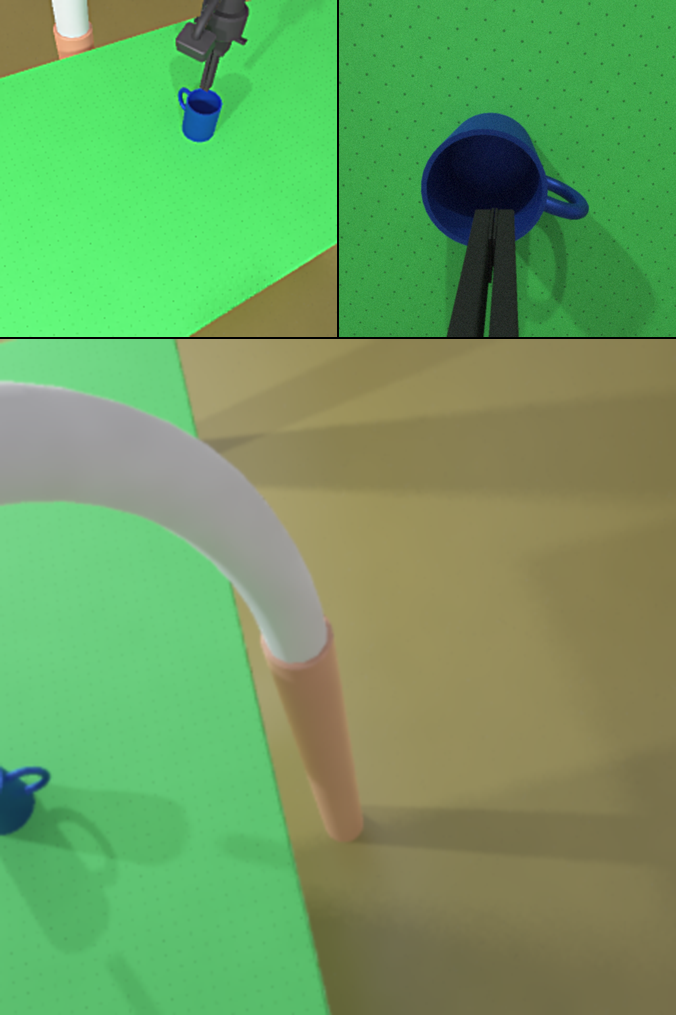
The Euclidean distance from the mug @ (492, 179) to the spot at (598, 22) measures 0.139 meters.
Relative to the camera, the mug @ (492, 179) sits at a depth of 0.250 meters.
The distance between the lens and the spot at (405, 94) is 0.235 meters.
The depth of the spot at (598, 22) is 0.222 meters.
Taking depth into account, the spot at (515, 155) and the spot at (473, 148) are 0.033 meters apart.
